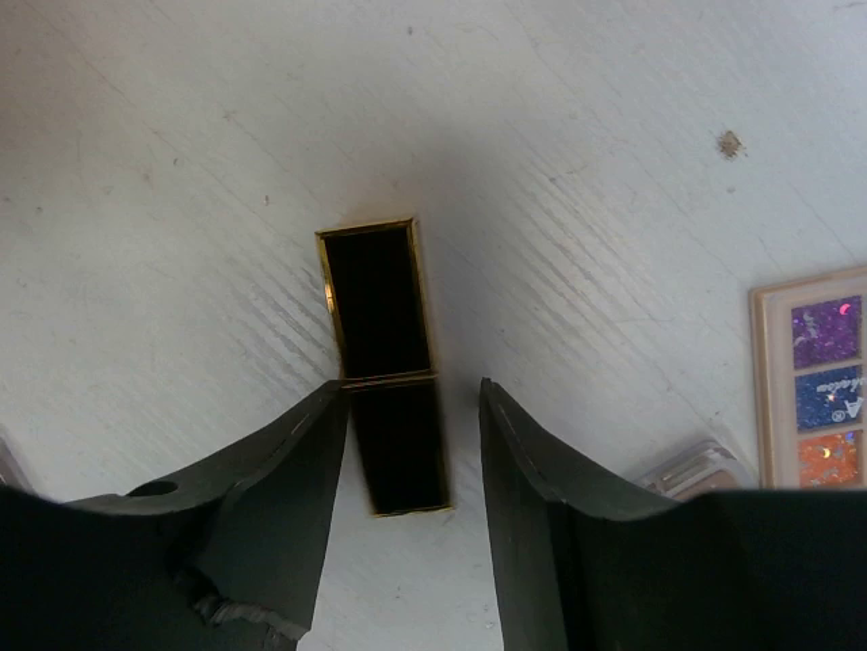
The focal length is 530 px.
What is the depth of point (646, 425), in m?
0.151
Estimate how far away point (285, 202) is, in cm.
13.8
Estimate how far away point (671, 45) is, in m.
0.126
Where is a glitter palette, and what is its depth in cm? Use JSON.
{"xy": [813, 393], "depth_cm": 14.3}
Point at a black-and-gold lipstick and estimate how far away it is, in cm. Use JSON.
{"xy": [384, 339], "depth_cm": 14.5}
